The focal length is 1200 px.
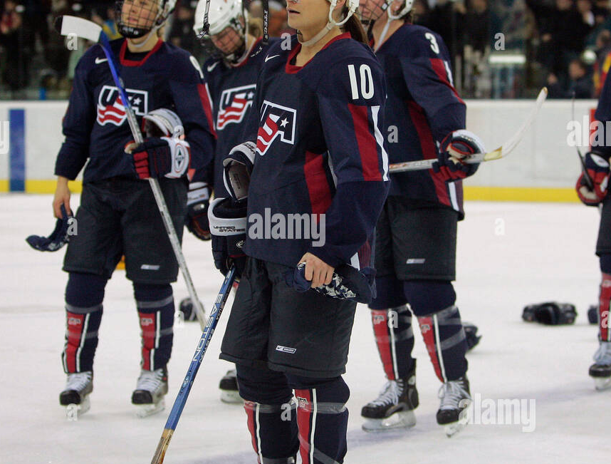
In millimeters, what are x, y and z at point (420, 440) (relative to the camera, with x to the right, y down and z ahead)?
(371, 673, 3872)

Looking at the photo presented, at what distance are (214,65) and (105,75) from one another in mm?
490

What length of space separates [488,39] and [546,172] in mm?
1524

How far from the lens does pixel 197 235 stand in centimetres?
418

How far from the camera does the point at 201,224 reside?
4055 millimetres

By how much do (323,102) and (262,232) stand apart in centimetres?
34

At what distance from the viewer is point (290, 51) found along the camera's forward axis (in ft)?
9.47

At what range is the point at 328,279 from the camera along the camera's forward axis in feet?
8.69

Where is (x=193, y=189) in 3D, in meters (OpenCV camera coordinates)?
(-0.44, -0.17, 4.67)

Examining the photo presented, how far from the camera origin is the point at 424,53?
13.1ft

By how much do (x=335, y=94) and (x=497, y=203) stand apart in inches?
408

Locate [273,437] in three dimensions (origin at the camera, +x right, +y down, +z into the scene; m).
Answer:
(-0.08, 0.50, 2.89)

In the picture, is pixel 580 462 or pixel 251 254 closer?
pixel 251 254

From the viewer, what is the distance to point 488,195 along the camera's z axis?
1311 cm

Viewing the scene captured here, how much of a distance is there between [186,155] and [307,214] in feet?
4.69

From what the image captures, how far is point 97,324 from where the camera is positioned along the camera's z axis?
4.27m

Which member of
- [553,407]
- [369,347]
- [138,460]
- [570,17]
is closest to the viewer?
[138,460]

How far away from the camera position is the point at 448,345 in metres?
4.05

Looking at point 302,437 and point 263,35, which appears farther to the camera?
point 263,35

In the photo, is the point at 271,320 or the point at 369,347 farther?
the point at 369,347

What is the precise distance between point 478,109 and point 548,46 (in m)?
0.98

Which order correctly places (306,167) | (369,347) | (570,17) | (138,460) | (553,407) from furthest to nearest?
(570,17), (369,347), (553,407), (138,460), (306,167)

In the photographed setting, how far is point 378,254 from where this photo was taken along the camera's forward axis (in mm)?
4113
